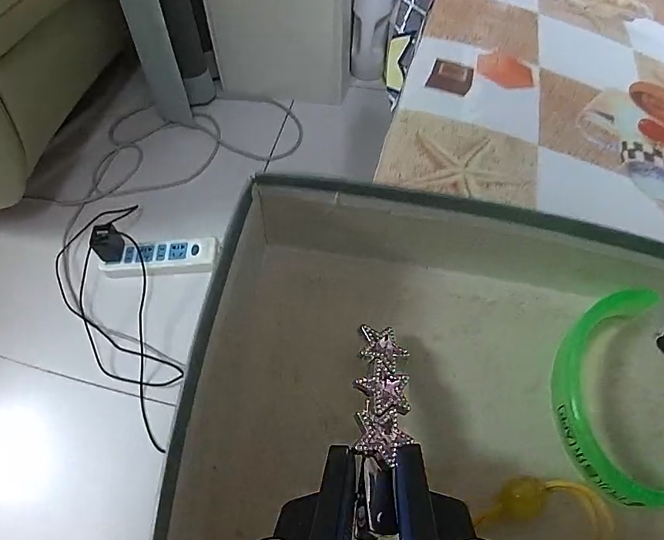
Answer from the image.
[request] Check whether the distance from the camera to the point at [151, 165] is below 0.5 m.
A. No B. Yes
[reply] A
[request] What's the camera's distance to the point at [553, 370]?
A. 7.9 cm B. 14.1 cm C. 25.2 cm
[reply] B
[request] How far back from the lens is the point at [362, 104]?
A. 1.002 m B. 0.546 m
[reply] A
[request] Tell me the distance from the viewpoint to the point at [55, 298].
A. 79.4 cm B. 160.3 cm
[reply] A
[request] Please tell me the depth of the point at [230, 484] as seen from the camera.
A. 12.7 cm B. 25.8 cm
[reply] A
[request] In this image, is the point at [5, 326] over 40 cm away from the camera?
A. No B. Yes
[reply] B
